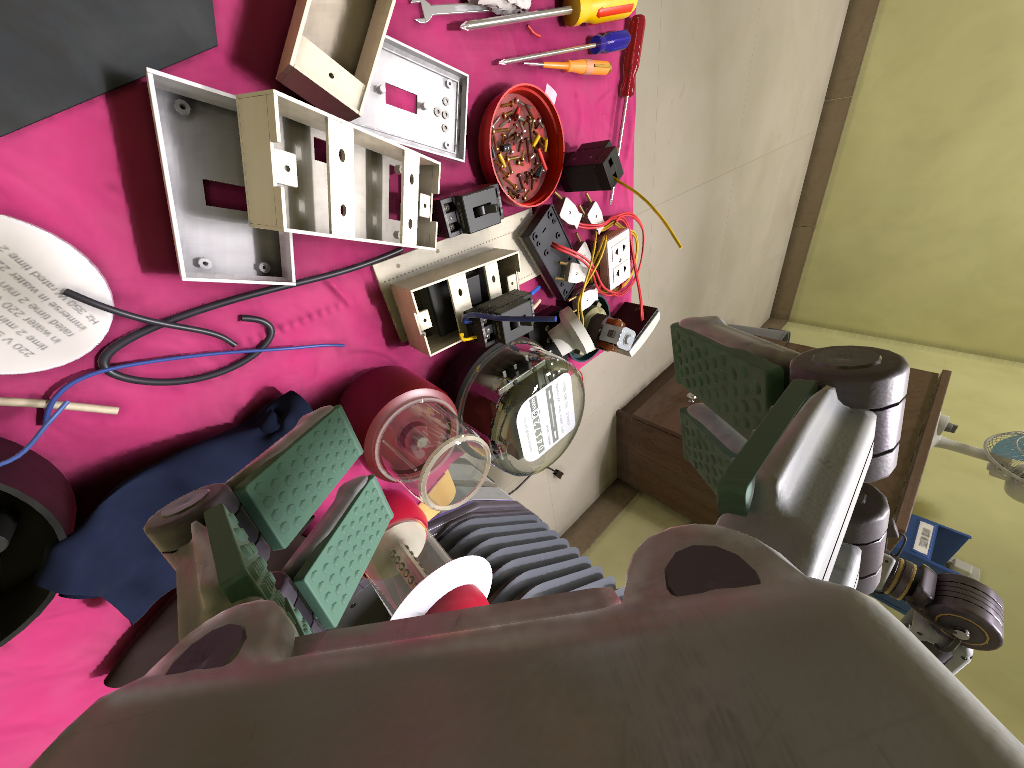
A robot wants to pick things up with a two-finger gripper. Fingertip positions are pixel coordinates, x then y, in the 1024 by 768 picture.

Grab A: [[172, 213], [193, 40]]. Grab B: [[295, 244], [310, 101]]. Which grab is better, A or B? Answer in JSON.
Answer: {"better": "B", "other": "misses"}

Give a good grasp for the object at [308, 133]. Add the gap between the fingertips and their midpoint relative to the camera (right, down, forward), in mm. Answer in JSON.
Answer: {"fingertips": [[356, 118], [357, 254]], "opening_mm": 90, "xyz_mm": [-114, -143, 265]}

